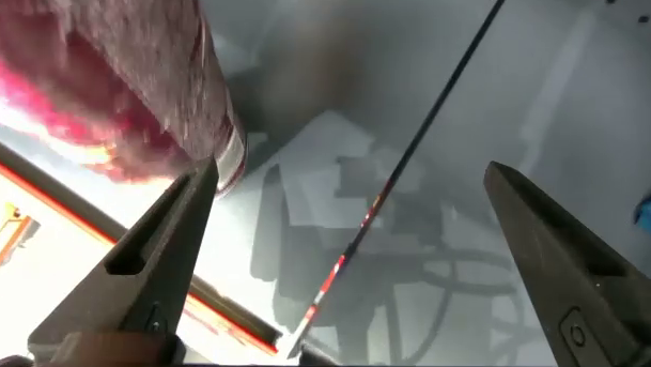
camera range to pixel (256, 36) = 227mm
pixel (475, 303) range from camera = 199mm
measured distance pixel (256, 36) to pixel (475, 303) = 214mm
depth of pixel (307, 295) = 191mm
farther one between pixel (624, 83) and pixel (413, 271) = Pixel (624, 83)
